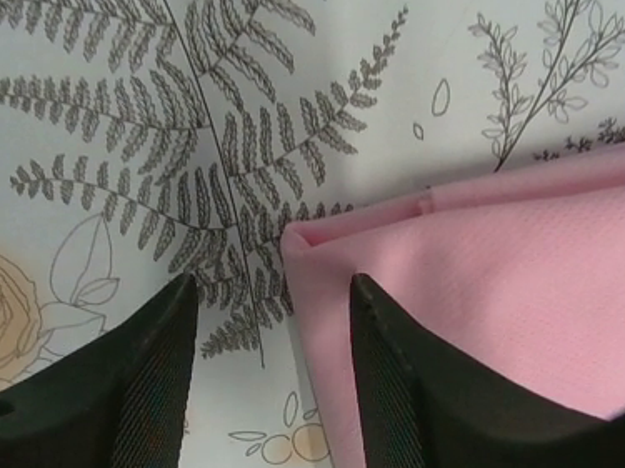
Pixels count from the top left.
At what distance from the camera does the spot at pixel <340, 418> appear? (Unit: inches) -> Around 6.7 in.
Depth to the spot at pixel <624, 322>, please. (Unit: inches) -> Around 6.1 in.
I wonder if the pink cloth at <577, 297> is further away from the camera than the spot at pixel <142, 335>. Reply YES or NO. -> YES.
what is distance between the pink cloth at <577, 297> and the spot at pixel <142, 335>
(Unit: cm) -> Around 9.8 cm.
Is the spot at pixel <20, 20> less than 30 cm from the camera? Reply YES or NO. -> YES.
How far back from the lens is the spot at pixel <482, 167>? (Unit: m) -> Around 0.162 m.
